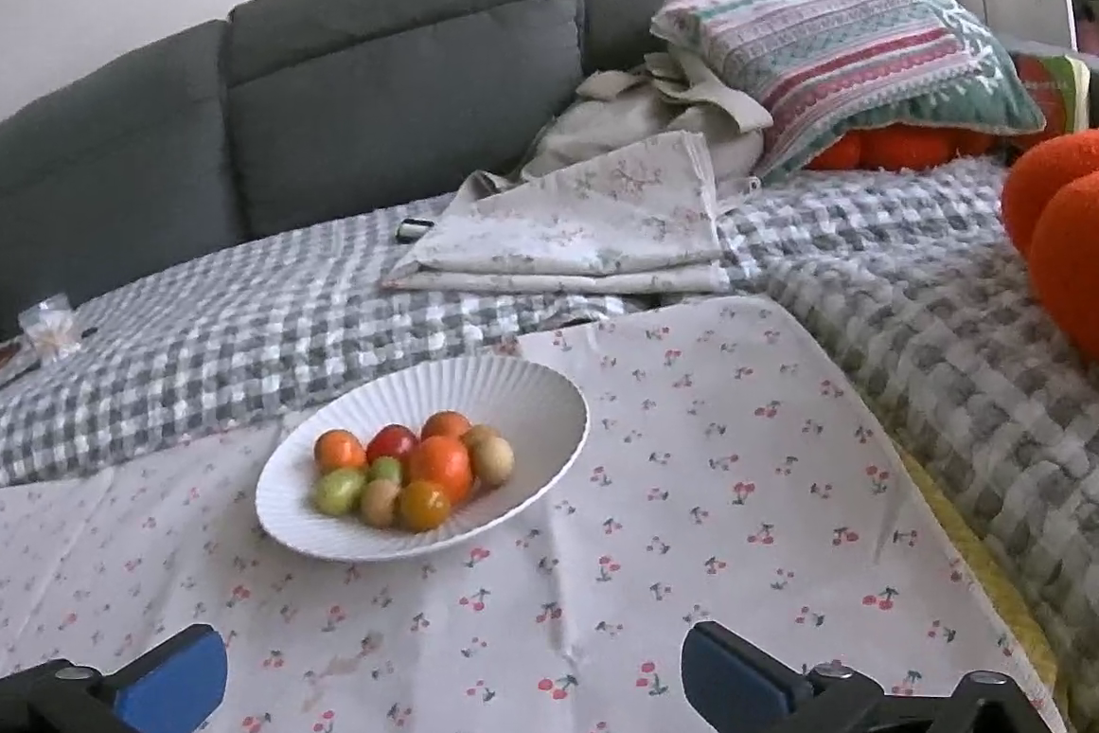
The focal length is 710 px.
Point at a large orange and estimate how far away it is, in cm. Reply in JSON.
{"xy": [441, 460], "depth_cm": 41.1}
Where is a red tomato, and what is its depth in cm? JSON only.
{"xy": [394, 443], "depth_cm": 44.8}
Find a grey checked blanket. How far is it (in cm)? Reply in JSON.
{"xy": [1003, 409], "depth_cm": 27.5}
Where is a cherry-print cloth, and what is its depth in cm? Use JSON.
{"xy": [504, 674], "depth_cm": 31.3}
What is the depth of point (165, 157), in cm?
102.0
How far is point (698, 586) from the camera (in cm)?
32.1
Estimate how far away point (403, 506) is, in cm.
39.3
